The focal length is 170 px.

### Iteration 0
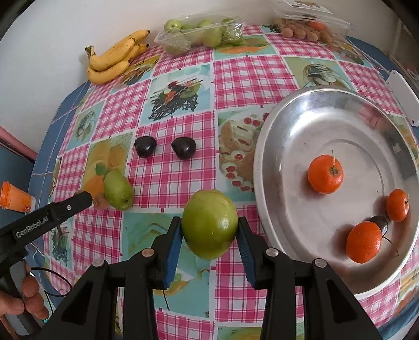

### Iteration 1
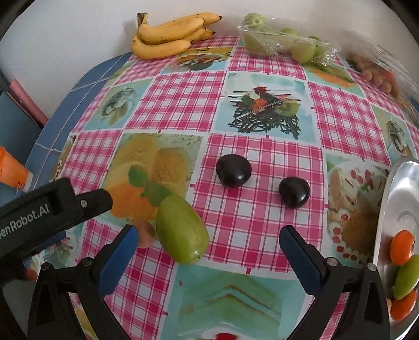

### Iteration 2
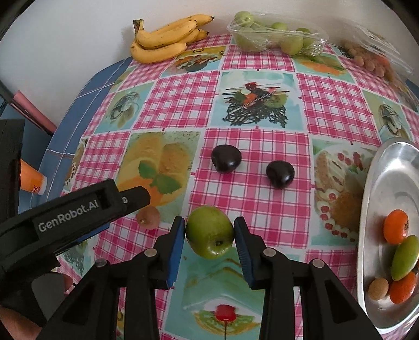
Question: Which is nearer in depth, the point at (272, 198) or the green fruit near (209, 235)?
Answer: The green fruit near (209, 235)

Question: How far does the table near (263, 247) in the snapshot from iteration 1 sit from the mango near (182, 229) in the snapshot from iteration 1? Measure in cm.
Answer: 6.6 centimeters

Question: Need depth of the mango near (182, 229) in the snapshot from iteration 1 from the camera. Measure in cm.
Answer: 10.4 centimeters

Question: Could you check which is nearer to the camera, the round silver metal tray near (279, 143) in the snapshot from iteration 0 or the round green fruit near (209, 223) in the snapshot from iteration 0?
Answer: The round green fruit

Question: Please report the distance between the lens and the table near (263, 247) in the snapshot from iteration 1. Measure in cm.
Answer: 11.8 centimeters

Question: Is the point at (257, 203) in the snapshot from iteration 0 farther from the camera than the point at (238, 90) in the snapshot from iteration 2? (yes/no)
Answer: No

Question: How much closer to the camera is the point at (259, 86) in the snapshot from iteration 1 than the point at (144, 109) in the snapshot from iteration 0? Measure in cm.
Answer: 5.0 centimeters

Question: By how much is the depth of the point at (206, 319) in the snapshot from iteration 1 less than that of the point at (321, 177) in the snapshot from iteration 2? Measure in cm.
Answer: 4.7 centimeters

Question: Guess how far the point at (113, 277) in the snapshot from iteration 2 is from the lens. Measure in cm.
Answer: 5.4 centimeters

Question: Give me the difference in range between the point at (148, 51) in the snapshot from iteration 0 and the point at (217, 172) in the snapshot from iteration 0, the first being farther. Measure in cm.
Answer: 18.4 centimeters

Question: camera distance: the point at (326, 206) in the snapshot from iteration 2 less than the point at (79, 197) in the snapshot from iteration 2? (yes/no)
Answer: No

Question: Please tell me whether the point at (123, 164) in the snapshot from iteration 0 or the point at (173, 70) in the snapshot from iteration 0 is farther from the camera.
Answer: The point at (173, 70) in the snapshot from iteration 0

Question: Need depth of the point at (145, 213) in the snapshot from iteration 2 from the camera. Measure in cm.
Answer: 15.0 centimeters

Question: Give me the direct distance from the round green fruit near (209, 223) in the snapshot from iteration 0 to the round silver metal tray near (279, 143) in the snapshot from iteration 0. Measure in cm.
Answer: 10.9 centimeters

